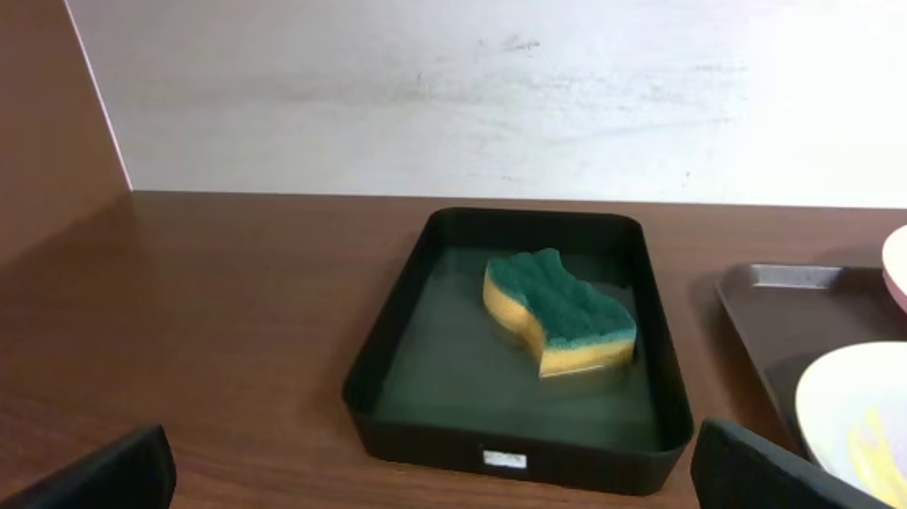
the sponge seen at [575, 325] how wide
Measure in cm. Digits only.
6.3
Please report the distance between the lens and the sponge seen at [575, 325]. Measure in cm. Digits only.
35.1
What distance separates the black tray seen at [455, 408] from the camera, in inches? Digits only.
13.0
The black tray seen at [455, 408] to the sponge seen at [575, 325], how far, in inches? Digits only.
3.8
